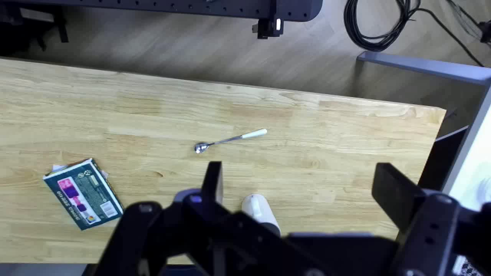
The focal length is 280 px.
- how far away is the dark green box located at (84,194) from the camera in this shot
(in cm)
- 65.1cm.
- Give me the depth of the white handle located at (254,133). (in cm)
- 67.0cm.
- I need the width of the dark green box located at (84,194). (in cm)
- 12.0cm.
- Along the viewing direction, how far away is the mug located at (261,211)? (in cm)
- 64.5cm.
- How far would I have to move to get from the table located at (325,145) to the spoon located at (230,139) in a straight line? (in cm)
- 24.2cm.
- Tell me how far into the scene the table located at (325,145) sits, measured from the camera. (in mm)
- 710mm.
